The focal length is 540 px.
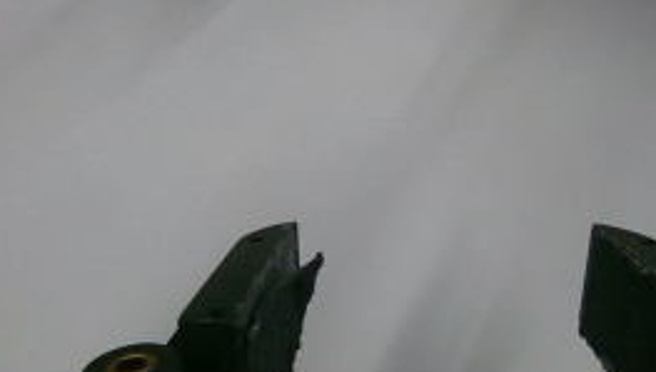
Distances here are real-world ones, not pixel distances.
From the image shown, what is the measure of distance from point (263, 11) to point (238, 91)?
59mm

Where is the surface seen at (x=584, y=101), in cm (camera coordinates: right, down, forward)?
(12.1, -4.0, 24.6)

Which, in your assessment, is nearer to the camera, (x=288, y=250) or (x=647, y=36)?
(x=288, y=250)

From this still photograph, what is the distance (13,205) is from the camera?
23.0cm

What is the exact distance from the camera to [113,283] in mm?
205

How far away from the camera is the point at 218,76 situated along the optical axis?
0.268 meters

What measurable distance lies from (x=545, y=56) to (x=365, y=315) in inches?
6.47

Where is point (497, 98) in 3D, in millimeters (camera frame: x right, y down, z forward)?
(80, -41, 250)

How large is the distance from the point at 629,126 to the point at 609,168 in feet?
0.095

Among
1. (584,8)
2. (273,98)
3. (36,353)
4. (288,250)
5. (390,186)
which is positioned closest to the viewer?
(288,250)

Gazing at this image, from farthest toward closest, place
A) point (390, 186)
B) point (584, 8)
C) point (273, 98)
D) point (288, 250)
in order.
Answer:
point (584, 8), point (273, 98), point (390, 186), point (288, 250)

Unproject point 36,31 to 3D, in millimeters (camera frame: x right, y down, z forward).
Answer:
(-143, -76, 294)

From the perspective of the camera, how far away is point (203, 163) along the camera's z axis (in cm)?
23.7

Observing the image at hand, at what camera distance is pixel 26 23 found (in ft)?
0.978

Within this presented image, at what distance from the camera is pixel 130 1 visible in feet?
1.003

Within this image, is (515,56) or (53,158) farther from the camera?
(515,56)

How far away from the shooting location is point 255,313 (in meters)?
0.076

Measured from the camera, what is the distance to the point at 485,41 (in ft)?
0.897

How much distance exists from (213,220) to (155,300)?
0.037 meters

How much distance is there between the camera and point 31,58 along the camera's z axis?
11.12 inches

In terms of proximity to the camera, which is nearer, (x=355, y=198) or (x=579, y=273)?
(x=579, y=273)

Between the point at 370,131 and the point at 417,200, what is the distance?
0.139 feet
